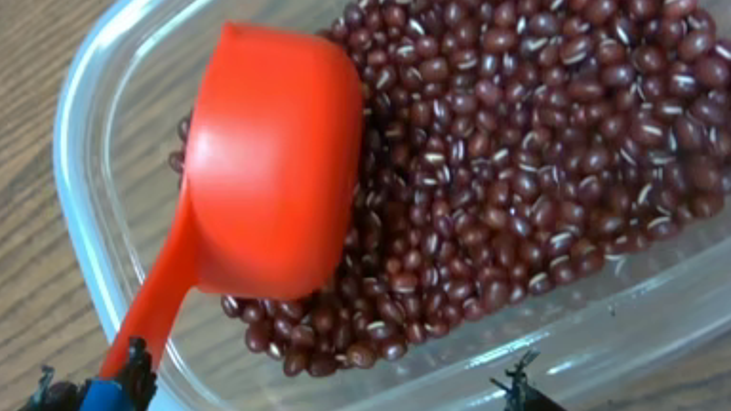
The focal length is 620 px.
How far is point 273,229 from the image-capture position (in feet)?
0.43

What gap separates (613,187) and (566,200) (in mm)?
11

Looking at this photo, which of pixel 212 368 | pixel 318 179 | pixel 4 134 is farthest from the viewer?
pixel 4 134

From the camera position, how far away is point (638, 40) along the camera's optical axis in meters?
0.15

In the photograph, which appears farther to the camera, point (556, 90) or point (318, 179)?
point (556, 90)

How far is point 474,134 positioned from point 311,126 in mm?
47

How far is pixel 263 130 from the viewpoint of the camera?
0.424 ft

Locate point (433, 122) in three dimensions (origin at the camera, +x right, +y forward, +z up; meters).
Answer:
(0.017, 0.161, 0.021)

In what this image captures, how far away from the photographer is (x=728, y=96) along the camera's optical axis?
135 mm

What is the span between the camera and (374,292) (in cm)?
16.3

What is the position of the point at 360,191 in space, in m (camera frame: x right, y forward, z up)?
(-0.002, 0.163, 0.004)

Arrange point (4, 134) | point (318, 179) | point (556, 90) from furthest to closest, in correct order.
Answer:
point (4, 134) → point (556, 90) → point (318, 179)

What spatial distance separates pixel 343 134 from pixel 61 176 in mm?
67

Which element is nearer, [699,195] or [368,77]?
[699,195]

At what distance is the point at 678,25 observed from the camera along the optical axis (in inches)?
5.54

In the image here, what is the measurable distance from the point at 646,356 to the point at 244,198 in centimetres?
8.0

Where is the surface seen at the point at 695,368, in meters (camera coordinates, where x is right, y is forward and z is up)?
(0.085, 0.168, -0.042)

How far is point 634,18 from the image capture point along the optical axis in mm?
146

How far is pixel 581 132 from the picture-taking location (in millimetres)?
153

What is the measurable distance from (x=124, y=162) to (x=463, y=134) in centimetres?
8.6

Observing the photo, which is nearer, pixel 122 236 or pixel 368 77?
pixel 122 236

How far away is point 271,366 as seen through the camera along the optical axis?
0.663 feet

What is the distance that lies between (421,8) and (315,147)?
0.06 metres
